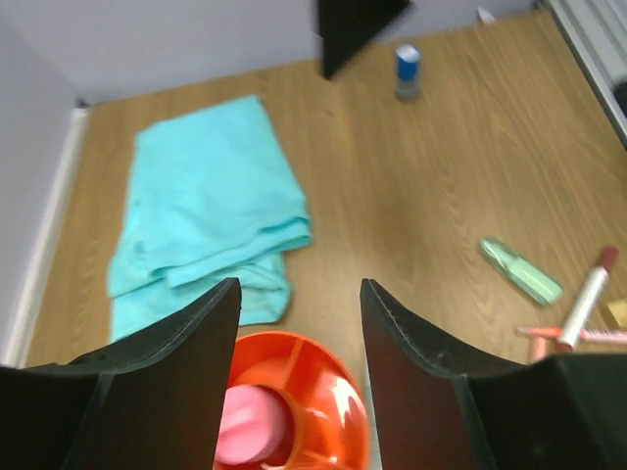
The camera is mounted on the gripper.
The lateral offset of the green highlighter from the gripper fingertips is 21 centimetres to the right.
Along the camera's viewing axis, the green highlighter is 36 centimetres out.
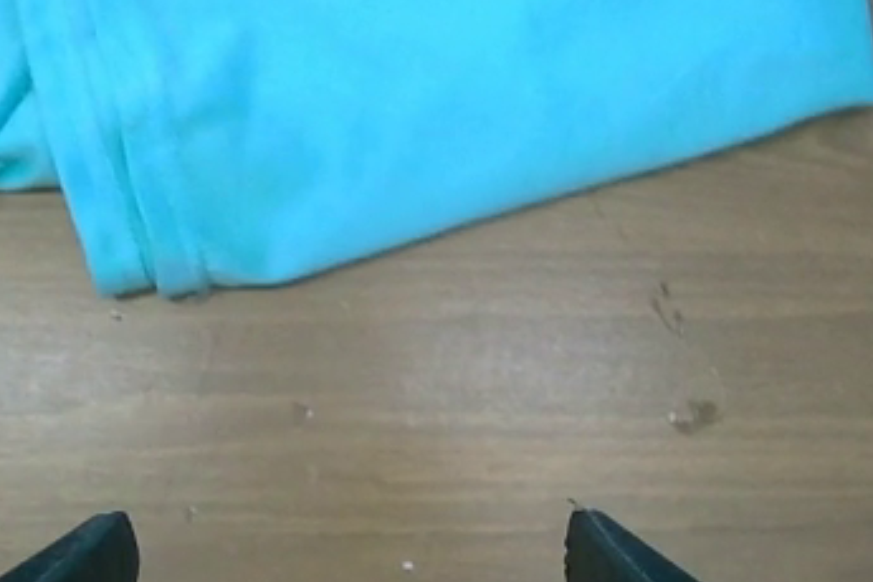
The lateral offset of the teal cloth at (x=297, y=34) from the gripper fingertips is 2 centimetres to the left.
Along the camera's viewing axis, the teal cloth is 31 centimetres out.
